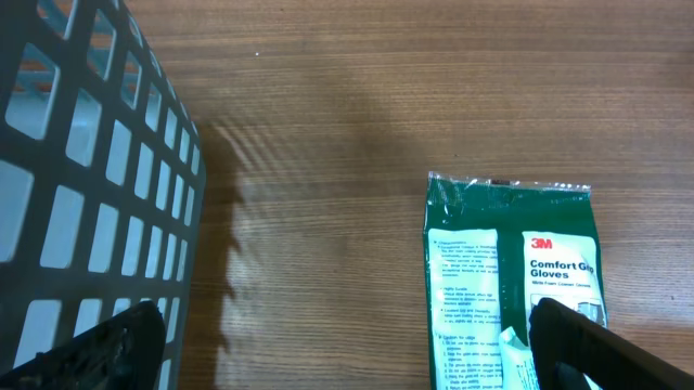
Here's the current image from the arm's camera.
Operator: If I flick the packet located at column 512, row 248 sideways toward whichever left-or-right border of the image is farthest, does it go left or right?
A. left
B. right
Robot: A.
Operator: On a centred gripper, which side is a bumper pad against the packet located at column 512, row 248 least needed, left or right?
A. right
B. left
Robot: B.
